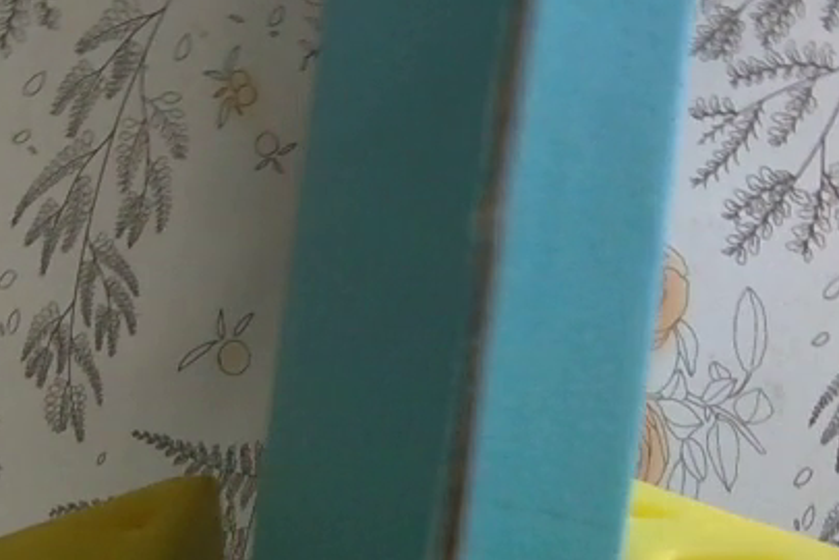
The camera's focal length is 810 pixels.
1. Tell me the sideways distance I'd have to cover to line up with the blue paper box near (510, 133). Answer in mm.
10 mm right
